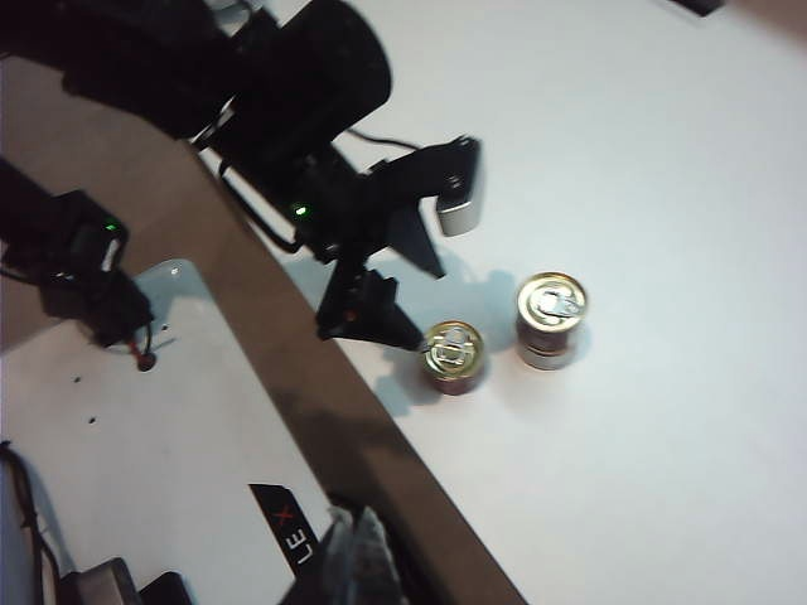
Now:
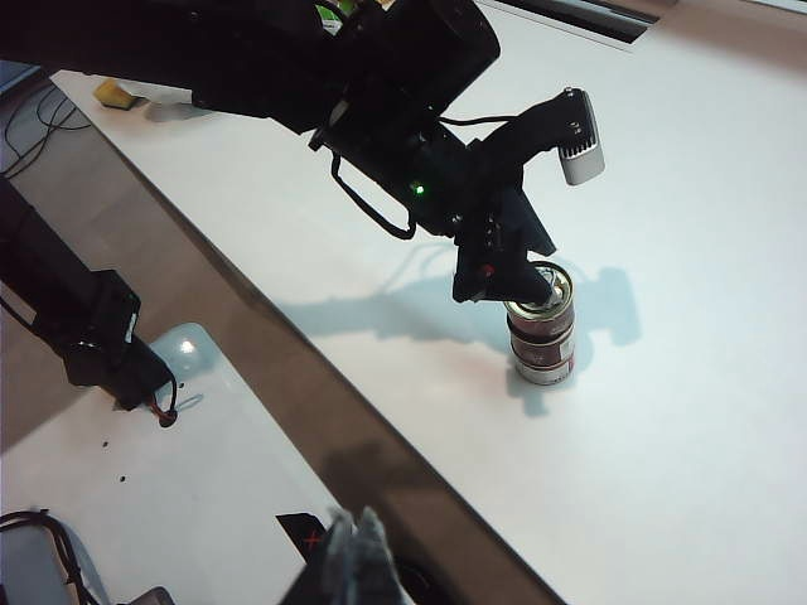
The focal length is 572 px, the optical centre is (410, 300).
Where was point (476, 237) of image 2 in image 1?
moved
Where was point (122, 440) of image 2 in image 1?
[96, 378]
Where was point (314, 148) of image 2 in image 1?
moved
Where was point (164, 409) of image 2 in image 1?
[143, 350]
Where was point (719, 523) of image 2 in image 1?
[713, 563]
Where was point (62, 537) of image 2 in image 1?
[22, 474]
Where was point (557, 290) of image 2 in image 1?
moved
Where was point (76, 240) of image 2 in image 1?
[71, 136]
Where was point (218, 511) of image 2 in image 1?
[189, 470]
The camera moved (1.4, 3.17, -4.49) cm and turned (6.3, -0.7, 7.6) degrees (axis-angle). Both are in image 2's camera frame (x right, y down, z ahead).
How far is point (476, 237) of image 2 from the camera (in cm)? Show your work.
Match in image 1: it moved, so can't triangulate
Depth by eye ≈ 37.0 cm
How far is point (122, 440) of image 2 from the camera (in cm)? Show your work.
Match in image 1: (96, 378)
Lens distortion: small
With the camera's turn undone = (96, 378) rotated by (-6.3, 0.7, -7.6) degrees = (115, 484)
Disparity in y = 484 − 440 = 44 px
Pixels from centre = 484 − 300 = 184 px
Depth = (focal length × move down − pixels from centre × move ahead) / disparity = (572 × 3.17 − 184 × (-4.49)) / 44 = (1813.24 − (-826.16)) / 44 = 2639.4 / 44 = 60.0 cm
